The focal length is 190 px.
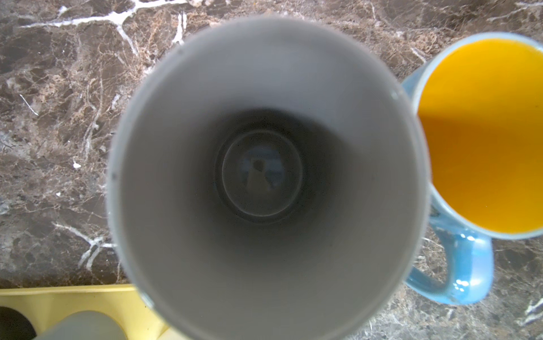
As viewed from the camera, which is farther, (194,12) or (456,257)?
(194,12)

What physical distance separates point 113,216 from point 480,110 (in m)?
0.183

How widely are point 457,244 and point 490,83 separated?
83mm

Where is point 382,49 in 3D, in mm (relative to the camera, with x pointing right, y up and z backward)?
(120, 120, -205)

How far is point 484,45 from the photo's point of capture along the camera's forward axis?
0.088 m

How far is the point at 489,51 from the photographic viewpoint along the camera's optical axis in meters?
0.091

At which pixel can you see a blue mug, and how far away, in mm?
[470, 132], 125 mm

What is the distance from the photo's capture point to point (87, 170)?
191mm

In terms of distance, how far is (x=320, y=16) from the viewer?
0.676 ft

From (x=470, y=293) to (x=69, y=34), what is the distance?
37.8 centimetres

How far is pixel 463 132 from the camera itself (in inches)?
5.08

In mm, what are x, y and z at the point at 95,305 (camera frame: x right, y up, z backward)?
(-167, -121, -179)

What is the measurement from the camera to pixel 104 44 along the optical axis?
199mm

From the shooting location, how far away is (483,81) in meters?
0.103

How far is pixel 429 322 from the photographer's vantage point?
0.189 meters

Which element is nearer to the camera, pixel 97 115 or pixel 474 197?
pixel 474 197

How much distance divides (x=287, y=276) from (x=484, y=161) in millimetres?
139

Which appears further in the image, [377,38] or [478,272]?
[377,38]
